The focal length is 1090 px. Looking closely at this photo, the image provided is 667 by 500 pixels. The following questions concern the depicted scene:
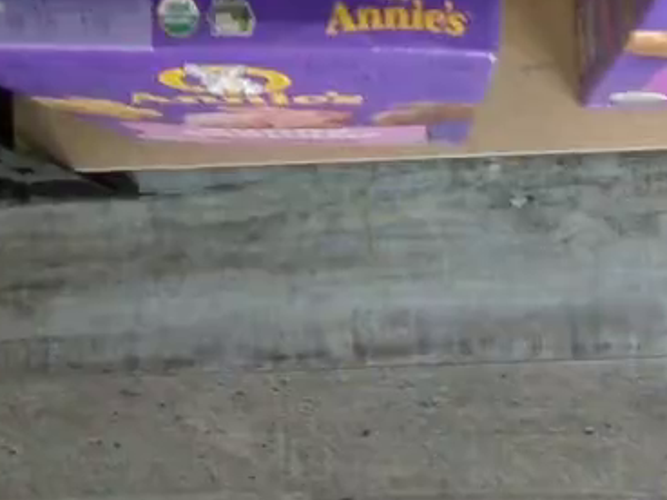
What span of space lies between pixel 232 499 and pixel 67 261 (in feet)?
0.457

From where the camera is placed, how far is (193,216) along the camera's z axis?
0.526 meters

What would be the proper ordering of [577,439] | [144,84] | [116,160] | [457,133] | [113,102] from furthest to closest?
1. [577,439]
2. [116,160]
3. [457,133]
4. [113,102]
5. [144,84]

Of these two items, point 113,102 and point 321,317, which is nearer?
point 113,102

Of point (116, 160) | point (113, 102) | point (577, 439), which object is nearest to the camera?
point (113, 102)

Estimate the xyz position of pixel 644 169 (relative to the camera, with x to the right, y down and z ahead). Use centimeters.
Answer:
(14.3, -3.7, 50.4)

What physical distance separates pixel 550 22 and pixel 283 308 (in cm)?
18.1

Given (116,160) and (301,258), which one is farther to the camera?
(301,258)

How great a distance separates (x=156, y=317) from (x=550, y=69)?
0.219m

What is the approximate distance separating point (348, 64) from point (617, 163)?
0.276m

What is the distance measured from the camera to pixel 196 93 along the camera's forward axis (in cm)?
29.8

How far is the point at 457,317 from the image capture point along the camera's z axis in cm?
50.9

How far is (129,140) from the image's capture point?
45.4 centimetres

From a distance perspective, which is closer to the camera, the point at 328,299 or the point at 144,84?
the point at 144,84

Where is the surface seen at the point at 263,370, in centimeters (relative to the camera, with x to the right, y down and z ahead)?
(-3.3, 5.7, 51.7)

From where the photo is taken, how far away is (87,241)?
1.743ft

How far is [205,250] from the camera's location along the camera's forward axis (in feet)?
1.720

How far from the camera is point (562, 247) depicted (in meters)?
0.506

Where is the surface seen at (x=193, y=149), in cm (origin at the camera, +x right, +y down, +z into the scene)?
(-5.8, -4.2, 45.0)

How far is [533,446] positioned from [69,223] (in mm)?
245

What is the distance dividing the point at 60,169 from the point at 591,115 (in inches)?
8.54

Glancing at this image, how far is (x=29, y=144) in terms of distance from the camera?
0.460m

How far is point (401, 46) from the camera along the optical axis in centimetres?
24.7
